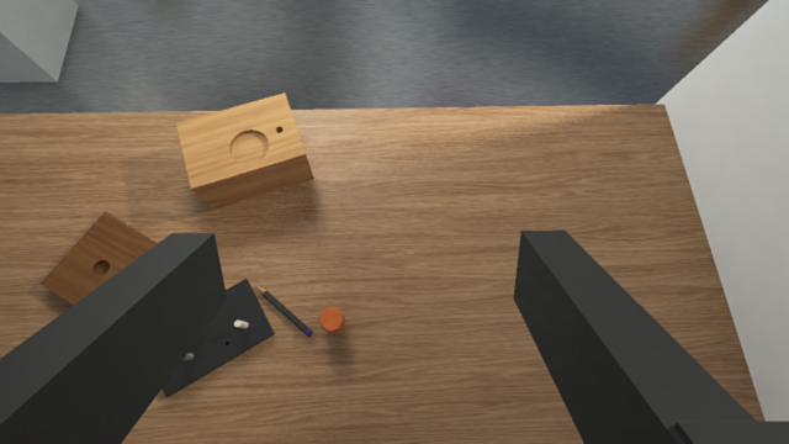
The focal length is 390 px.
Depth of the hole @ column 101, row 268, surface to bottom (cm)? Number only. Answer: 0.7
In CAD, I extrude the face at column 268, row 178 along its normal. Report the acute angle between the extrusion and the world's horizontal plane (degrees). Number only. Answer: 0
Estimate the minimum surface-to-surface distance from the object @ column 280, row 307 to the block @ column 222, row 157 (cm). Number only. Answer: 10.9
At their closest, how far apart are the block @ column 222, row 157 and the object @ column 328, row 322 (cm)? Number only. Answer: 16.7
